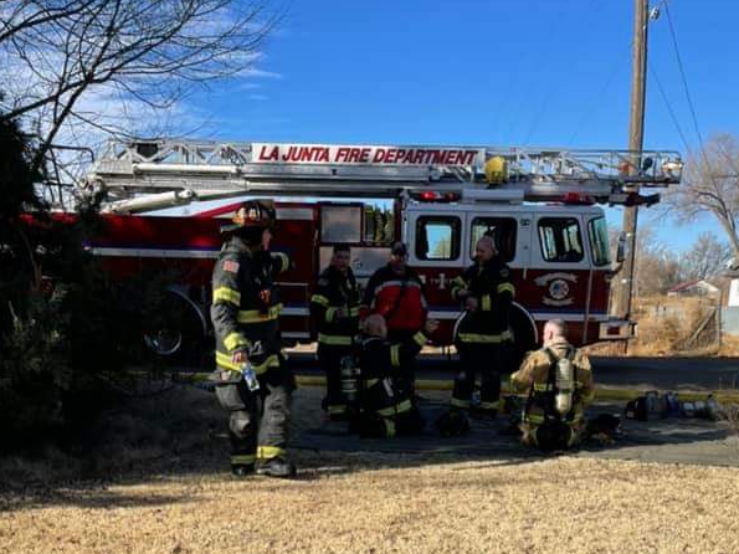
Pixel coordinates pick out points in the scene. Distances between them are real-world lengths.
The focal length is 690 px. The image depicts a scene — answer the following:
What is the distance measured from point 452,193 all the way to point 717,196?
39.7 m

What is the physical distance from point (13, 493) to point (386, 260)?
6046 millimetres

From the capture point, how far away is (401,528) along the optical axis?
145 inches

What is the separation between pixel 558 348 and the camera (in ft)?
17.6

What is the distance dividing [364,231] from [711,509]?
6.25 metres

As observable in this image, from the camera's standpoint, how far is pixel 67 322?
425 cm

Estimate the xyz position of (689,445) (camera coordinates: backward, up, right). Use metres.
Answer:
(-5.77, -1.42, 2.70)

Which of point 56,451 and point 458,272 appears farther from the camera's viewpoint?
point 458,272

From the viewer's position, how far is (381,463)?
504 centimetres

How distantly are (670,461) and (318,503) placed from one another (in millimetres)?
2807

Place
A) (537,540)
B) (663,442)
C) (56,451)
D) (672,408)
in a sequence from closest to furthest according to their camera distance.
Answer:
(537,540), (56,451), (663,442), (672,408)

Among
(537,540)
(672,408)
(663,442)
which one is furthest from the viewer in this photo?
(672,408)

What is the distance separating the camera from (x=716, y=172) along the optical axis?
42.8m

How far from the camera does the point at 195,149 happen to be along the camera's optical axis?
994 centimetres

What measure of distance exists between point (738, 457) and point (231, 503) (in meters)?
3.90

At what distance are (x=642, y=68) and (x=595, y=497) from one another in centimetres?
1338

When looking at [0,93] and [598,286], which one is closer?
[0,93]

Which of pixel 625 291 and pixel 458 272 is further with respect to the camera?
pixel 625 291

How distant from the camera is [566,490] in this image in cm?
437

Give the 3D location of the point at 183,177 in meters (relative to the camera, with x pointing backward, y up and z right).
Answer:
(-9.79, 1.40, -2.60)

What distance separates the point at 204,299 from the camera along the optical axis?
9320mm

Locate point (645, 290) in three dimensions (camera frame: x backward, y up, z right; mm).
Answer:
(-77364, -1467, 31083)

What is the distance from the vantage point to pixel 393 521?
3.78m
